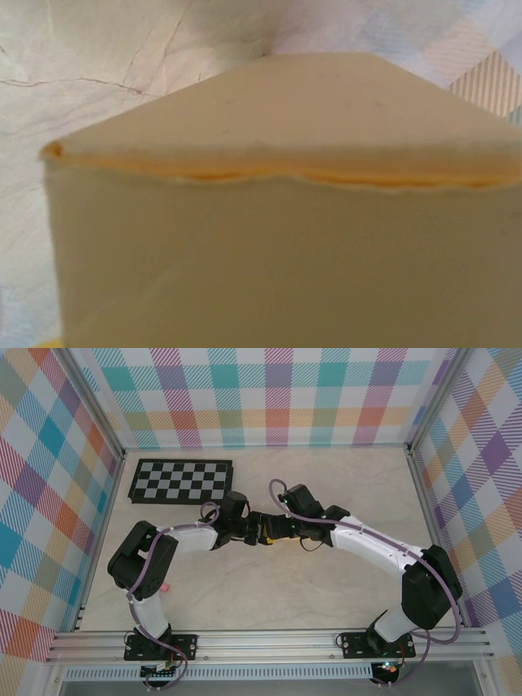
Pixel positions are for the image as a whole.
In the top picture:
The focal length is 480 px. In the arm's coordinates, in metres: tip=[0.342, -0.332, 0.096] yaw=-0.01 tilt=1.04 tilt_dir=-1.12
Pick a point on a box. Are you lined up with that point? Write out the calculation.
Box: pixel (316, 306)
Going straight down, the gripper lands at: (75, 38)
Error right in the picture: about 0.007 m
Error up in the picture: about 0.049 m (measured parallel to the ground, though from here the point appears below the landing spot)
Picture right, in the arm's axes = (cos(yaw), sin(yaw)) = (cos(-0.01), sin(-0.01)) = (1.000, -0.010)
Picture up, in the arm's axes = (-sin(yaw), cos(yaw)) = (0.010, 1.000)
Move = error right * picture right + error up * picture up = 0.007 * (1.000, -0.010) + 0.049 * (0.010, 1.000) = (0.007, 0.049) m
Target = tip + move = (0.342, -0.332) + (0.007, 0.049) = (0.349, -0.283) m
Length of the move = sqrt(0.007^2 + 0.049^2) = 0.049 m
Lined up (within 0.02 m)? 0.049 >= 0.02, so no
